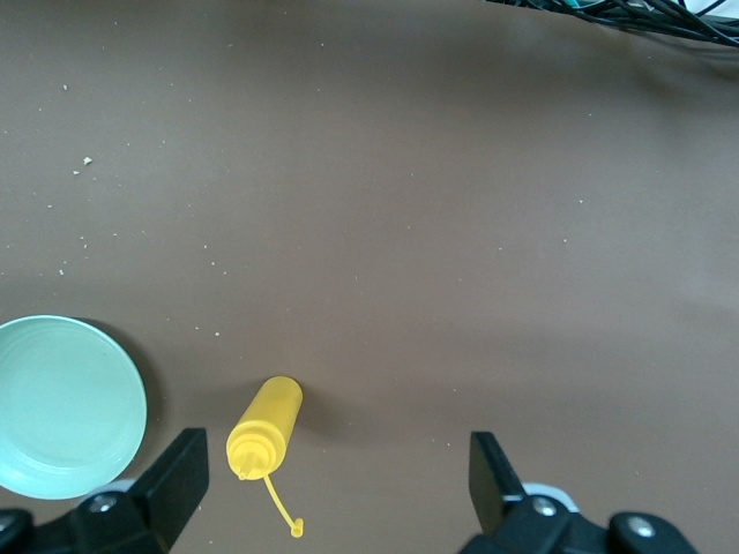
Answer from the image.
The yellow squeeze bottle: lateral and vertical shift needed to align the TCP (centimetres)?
Shift 7.8 cm left and 9.1 cm down.
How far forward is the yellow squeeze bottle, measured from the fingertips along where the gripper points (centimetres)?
Approximately 18.1 cm.
